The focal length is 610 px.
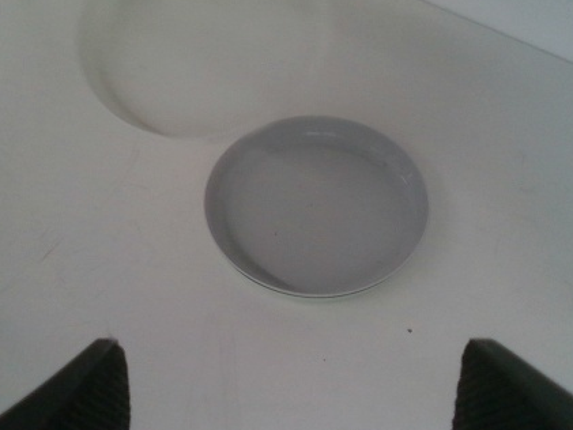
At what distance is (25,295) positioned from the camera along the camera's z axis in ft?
1.610

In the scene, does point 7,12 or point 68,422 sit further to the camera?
point 7,12

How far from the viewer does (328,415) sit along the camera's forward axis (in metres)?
0.431

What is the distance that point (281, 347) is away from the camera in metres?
0.461

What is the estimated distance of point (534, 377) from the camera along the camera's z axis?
0.099m

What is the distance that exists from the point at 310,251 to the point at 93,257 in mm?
181

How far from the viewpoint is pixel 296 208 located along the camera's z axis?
20.51 inches

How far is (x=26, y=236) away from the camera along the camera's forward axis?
1.718 ft

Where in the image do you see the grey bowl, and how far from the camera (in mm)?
(317, 204), 522 mm

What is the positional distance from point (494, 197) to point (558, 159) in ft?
0.240

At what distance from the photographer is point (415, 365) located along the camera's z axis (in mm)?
451

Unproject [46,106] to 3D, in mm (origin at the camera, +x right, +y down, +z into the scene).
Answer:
(-237, -107, 602)

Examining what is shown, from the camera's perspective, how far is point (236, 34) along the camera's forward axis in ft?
2.084

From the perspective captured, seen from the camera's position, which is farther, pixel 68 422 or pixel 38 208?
pixel 38 208

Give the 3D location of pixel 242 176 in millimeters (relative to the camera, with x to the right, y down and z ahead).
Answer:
(-38, -34, 541)

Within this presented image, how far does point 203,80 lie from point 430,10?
0.253 m

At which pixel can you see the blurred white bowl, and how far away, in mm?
(193,65), 615 mm

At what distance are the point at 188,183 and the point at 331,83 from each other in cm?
17.2

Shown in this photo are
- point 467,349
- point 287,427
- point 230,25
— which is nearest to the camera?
point 467,349
